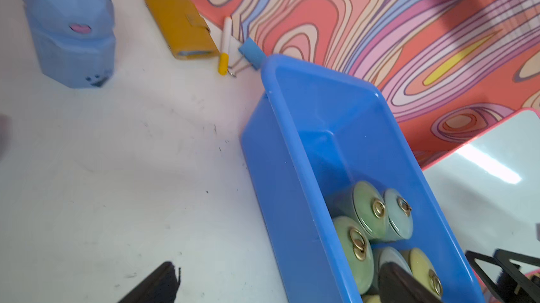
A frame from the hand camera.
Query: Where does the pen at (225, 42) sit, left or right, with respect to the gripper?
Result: Should be left.
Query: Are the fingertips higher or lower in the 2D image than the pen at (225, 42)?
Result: In the 2D image, the fingertips appear lower than the pen at (225, 42).
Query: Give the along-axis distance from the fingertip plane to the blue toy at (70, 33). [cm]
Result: Around 14.0 cm to go.
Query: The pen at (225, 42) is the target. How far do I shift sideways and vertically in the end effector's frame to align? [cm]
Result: It's 9.1 cm left and 8.3 cm up in the gripper's frame.
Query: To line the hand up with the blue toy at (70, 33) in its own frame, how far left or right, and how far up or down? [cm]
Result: You'd move 17.4 cm left and 9.2 cm up.
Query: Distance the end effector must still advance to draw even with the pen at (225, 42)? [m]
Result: Roughly 0.361 m.
